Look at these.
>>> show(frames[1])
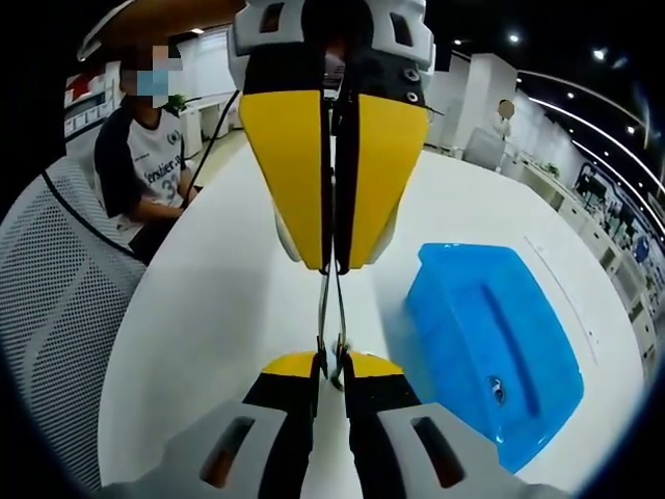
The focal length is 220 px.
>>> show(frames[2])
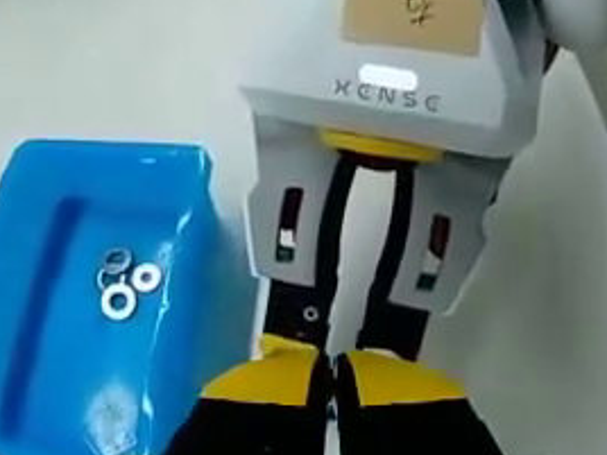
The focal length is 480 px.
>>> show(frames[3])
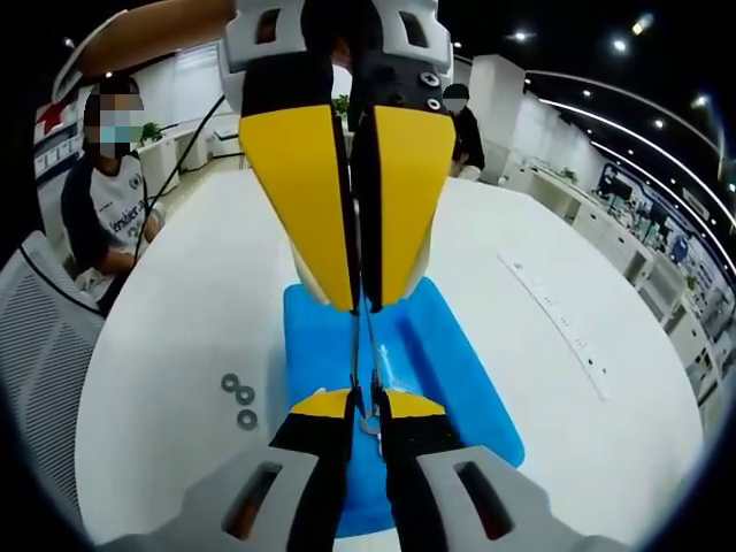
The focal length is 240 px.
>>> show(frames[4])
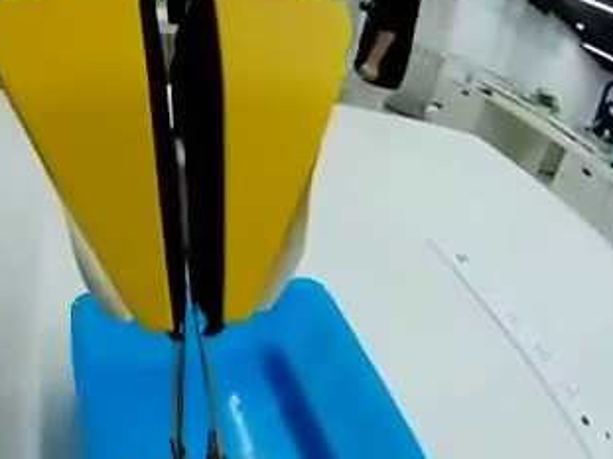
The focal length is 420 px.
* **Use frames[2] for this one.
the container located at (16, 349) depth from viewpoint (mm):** 227
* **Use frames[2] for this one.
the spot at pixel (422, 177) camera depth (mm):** 146
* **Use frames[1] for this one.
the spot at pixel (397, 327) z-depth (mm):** 157
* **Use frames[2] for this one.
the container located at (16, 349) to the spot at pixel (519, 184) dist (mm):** 306
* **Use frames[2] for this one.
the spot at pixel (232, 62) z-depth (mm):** 334
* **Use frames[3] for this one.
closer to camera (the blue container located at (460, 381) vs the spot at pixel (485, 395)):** spot at pixel (485, 395)
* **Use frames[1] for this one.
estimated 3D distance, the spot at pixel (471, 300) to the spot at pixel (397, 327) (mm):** 88
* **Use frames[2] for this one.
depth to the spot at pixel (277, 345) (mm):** 172
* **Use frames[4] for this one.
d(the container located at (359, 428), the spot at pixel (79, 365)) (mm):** 120
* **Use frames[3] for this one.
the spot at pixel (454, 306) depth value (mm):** 260
